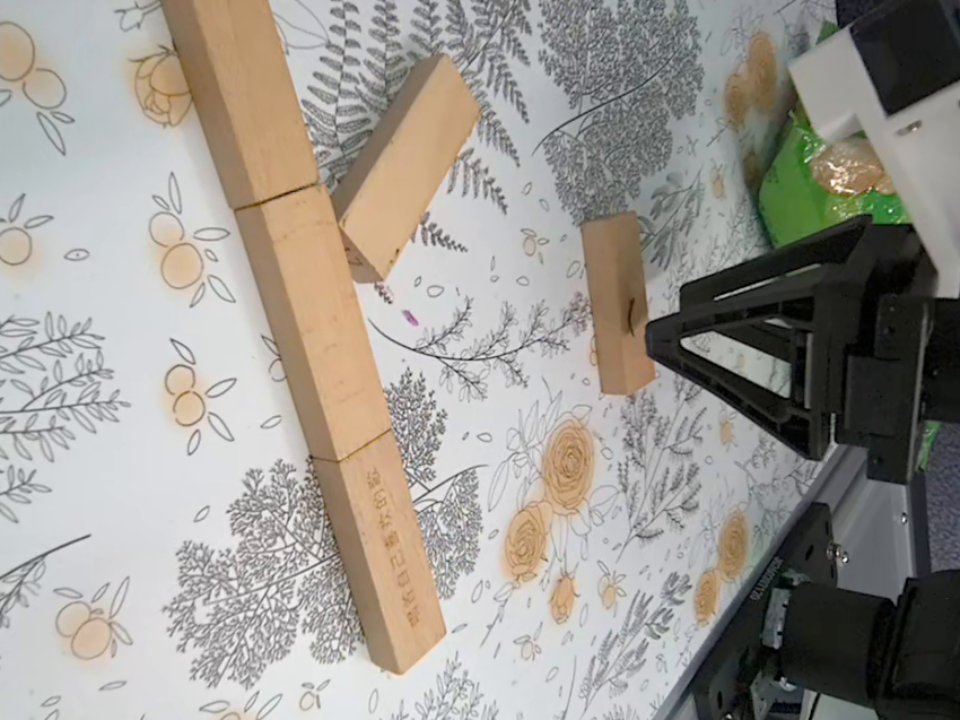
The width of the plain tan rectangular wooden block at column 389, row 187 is 2.7cm.
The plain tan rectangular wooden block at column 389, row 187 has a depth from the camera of 24.1cm.
